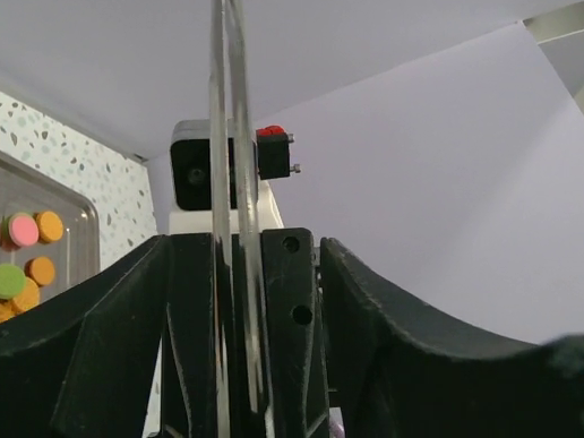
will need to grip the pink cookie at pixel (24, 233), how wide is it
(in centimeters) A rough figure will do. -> 4
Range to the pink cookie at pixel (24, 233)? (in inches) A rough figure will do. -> 24
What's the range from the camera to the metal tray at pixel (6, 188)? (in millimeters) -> 614
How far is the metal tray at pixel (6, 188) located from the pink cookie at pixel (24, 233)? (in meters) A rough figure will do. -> 0.07
